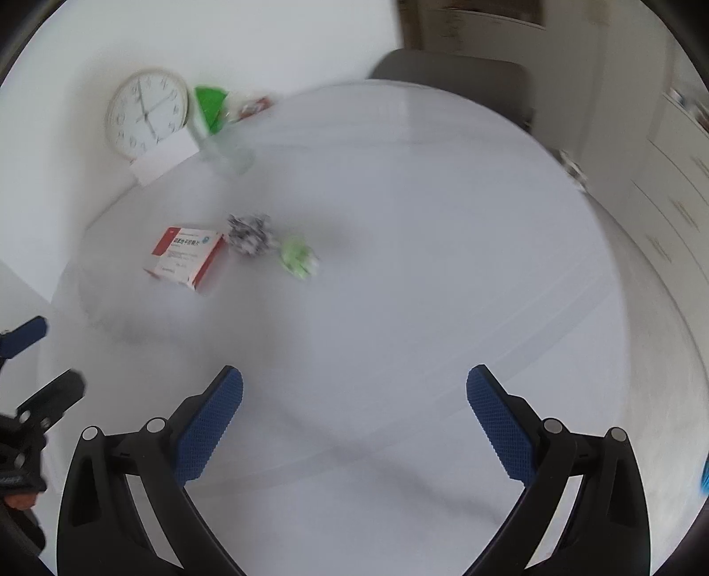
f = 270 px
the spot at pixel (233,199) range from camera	36.4 centimetres.
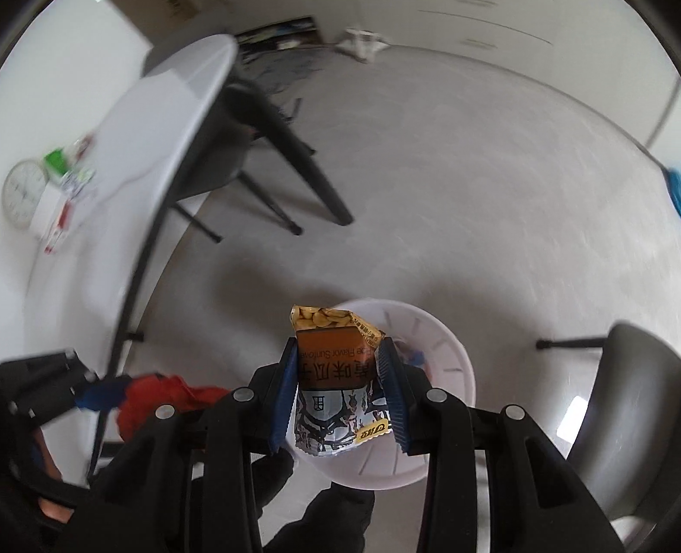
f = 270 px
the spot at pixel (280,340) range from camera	91.0 centimetres.
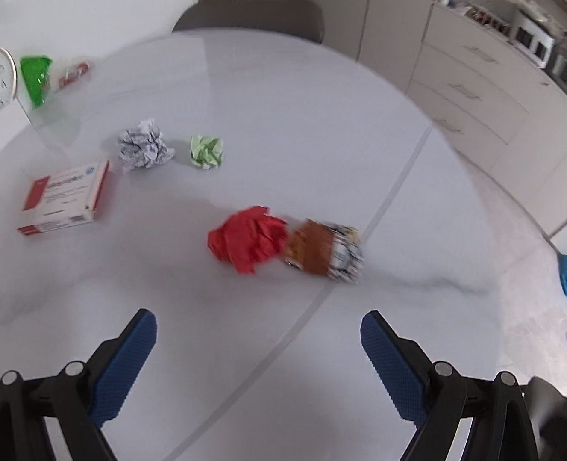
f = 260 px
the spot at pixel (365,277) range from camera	20.7 centimetres.
